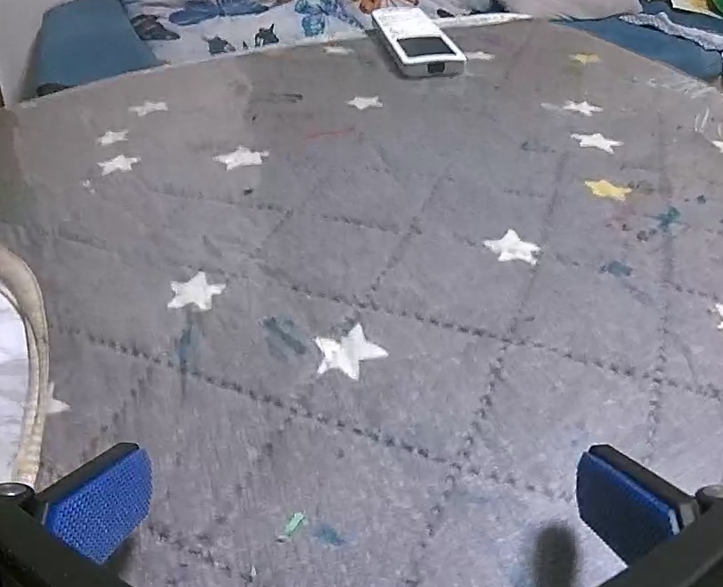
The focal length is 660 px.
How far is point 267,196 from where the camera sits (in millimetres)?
301

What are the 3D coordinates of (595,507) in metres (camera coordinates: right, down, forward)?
(0.047, 0.043, 0.121)

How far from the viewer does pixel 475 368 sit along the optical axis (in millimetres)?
204

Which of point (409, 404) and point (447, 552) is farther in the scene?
point (409, 404)

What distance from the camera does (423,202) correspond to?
11.46 inches

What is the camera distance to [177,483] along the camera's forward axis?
17.1 centimetres

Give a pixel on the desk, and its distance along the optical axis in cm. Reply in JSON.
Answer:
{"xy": [452, 298], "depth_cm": 23.3}

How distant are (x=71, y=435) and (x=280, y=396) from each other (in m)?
0.067

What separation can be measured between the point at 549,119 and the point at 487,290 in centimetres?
17.9

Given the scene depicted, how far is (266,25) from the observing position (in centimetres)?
161.2

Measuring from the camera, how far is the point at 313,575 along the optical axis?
14.8 cm

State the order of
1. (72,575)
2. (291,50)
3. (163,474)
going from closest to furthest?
(72,575) → (163,474) → (291,50)

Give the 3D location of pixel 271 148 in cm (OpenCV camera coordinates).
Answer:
(-4.8, -7.8, 34.7)

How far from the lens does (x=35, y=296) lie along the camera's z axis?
0.811ft

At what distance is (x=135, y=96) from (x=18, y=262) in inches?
8.36

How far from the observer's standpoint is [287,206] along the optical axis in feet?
0.958

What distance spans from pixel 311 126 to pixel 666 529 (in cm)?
31.7
